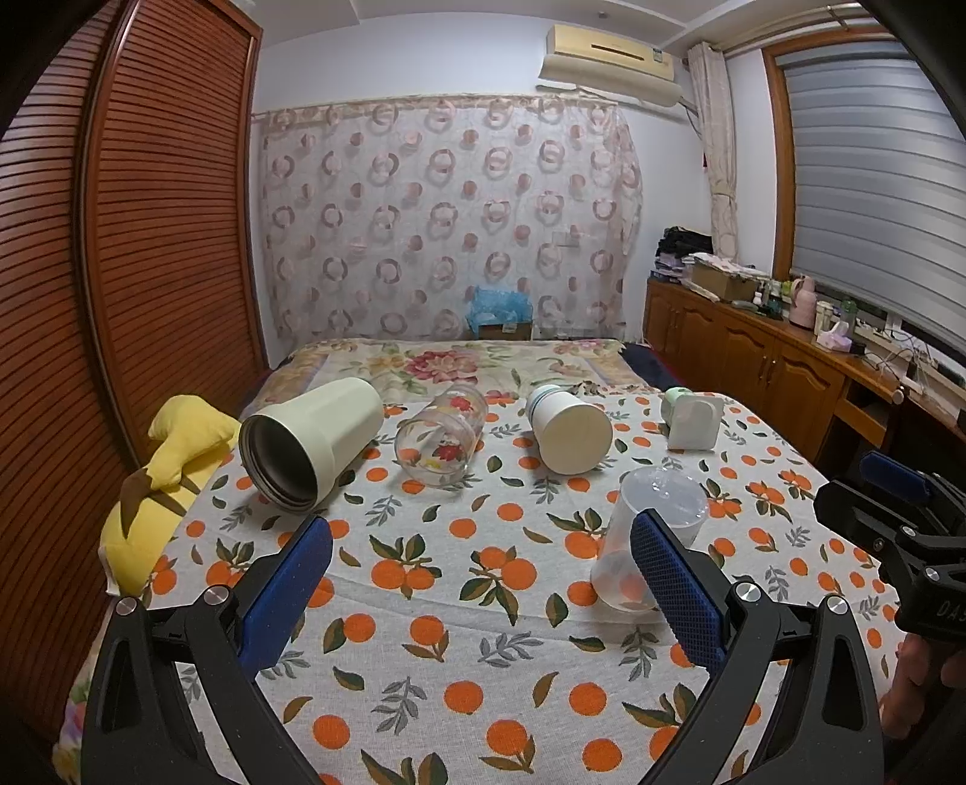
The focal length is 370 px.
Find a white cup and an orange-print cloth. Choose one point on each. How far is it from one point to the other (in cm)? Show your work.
White cup: pixel (567, 429), depth ≈ 31.9 cm
Orange-print cloth: pixel (460, 603), depth ≈ 21.7 cm
Difference in the image plane ≈ 13.9 cm
Depth difference = 31.9 − 21.7 = 10.2 cm
Straight-line distance = √(difference in the image plane² + depth difference²) = √(13.9² + 10.2²) = 17.2 cm
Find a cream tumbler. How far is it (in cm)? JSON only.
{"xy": [311, 450], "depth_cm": 25.5}
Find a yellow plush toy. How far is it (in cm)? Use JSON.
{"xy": [169, 484], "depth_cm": 39.2}
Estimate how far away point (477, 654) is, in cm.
18.3
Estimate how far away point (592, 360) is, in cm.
141.4
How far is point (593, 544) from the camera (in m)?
0.26
